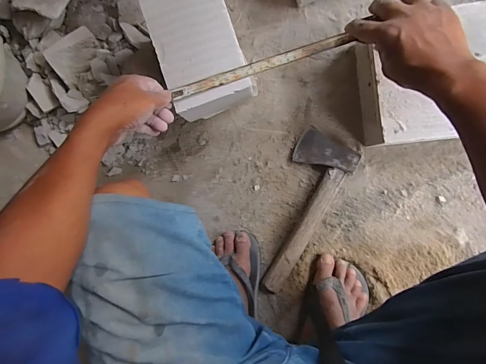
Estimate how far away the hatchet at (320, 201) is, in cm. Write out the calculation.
Edge pixels: (350, 147), (263, 287)
True span ≈ 31.7 cm
Apparent span = √((350 − 263)² + (287 − 147)²) = 165 px
Focal length ≈ 330 px
Distance = focal length × true span ÷ apparent span = 330 × 31.7 ÷ 165 = 63.4 cm
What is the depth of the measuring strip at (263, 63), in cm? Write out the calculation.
Edge pixels: (171, 96), (351, 37)
True span ≈ 27.0 cm
Apparent span = √((351 − 171)² + (96 − 37)²) = 189 px
Distance = focal length × true span ÷ apparent span = 330 × 27.0 ÷ 189 = 47.1 cm
